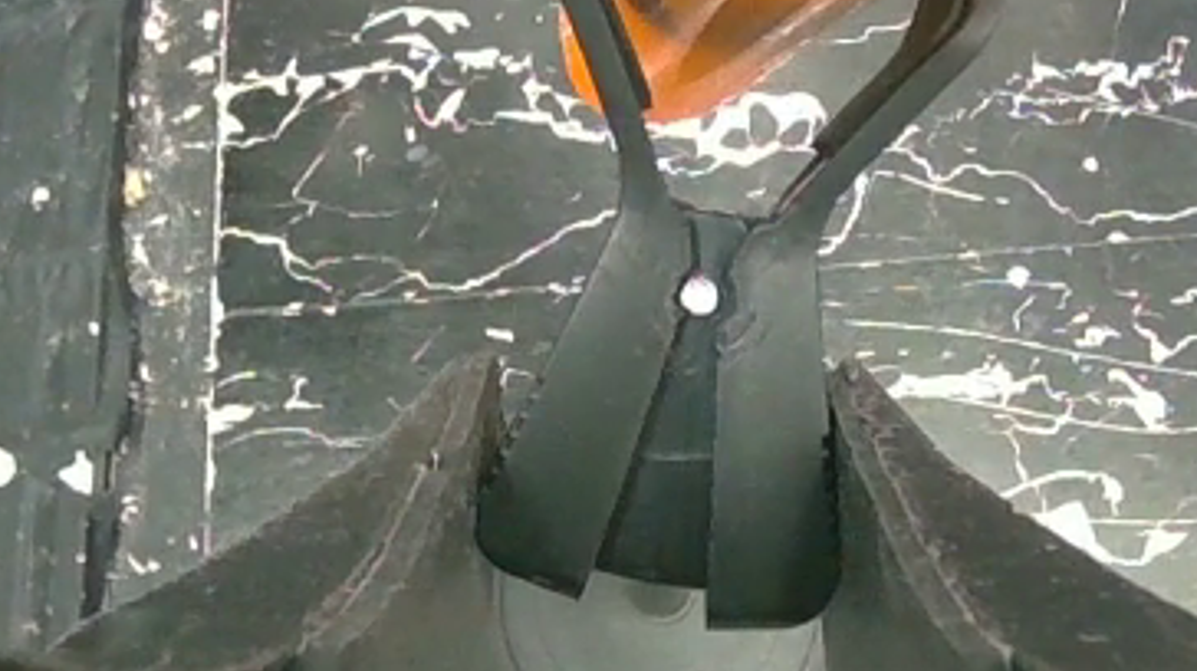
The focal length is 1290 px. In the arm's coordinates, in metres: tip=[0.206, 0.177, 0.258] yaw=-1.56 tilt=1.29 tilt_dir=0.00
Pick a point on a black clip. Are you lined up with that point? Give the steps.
Black clip: at (665, 458)
Going straight down, the gripper lands at: (666, 395)
Offset right in the picture: about 0.000 m
Offset up in the picture: about -0.013 m
Picture right, in the arm's axes = (cos(yaw), sin(yaw)) = (cos(-1.56), sin(-1.56)) = (0.011, -1.000)
Picture up, in the arm's axes = (-sin(yaw), cos(yaw)) = (1.000, 0.011)
Move = offset right * picture right + offset up * picture up = 0.000 * (0.011, -1.000) + (-0.013) * (1.000, 0.011) = (-0.013, 0.000) m
Goal = tip + move = (0.206, 0.177) + (-0.013, 0.000) = (0.193, 0.177) m
Distance to move = sqrt((-0.013)^2 + 0.000^2) = 0.013 m
Lined up (within 0.02 m)? 0.013 < 0.02, so yes
